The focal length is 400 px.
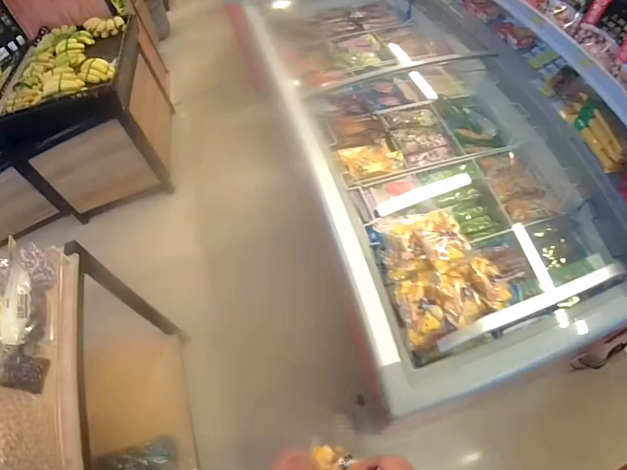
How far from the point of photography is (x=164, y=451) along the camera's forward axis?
1287 mm

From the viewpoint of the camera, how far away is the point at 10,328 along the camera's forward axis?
0.72 meters

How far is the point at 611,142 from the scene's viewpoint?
0.80 meters

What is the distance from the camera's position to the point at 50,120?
5.058 ft

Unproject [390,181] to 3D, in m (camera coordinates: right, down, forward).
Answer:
(0.225, -0.159, 1.147)

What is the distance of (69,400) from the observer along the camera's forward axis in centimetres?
74.4

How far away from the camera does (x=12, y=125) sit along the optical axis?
4.732ft

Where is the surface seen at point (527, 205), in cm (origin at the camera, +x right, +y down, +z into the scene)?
(61.4, -9.9, 103.4)

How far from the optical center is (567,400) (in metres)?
1.49

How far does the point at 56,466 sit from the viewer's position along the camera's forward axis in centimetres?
62.6

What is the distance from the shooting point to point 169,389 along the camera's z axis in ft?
4.89

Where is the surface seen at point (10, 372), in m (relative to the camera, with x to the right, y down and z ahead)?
(-0.717, 0.309, 0.707)
